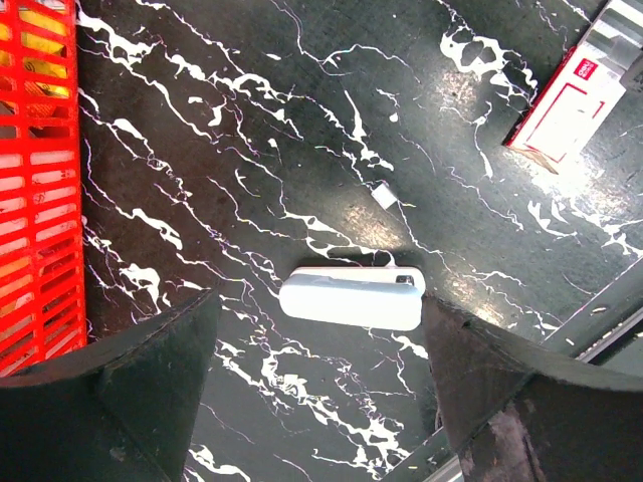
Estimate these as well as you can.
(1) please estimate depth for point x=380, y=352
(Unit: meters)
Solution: The camera is 0.330 m from point x=380, y=352.
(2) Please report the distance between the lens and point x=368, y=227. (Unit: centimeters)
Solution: Somewhere near 30.0 cm.
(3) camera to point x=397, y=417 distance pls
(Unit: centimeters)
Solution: Looks like 34.6 cm.
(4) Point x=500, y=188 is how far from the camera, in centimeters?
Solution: Roughly 27.3 cm from the viewpoint.
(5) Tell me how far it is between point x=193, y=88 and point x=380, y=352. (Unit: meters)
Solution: Somewhere around 0.258 m.
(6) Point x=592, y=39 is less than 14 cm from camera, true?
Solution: no
